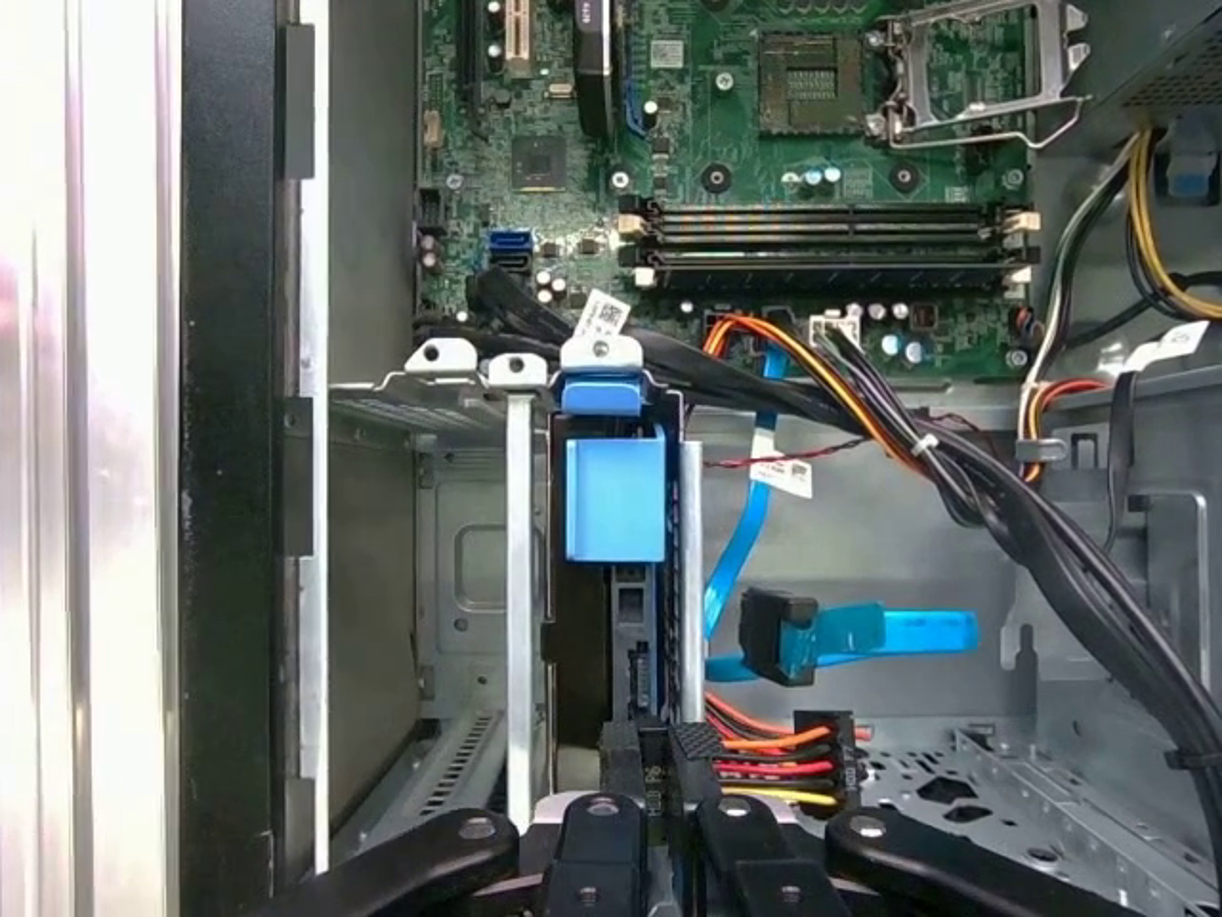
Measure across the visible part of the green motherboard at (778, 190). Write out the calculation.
Real span ≈ 24.0 cm
Edge pixels: (426, 190), (1030, 190)
Span in the image = 1030 − 426 = 604 px
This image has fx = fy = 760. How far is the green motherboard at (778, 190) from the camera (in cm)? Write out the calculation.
Distance from the camera = focal length × real span ÷ span in the image = 760 × 24.0 ÷ 604 = 30.2 cm
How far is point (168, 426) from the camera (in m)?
0.326
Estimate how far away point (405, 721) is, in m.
0.283
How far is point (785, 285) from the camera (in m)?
0.290
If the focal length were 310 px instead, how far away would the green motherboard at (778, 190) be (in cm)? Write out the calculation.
Distance from the camera = focal length × real span ÷ span in the image = 310 × 24.0 ÷ 604 = 12.3 cm
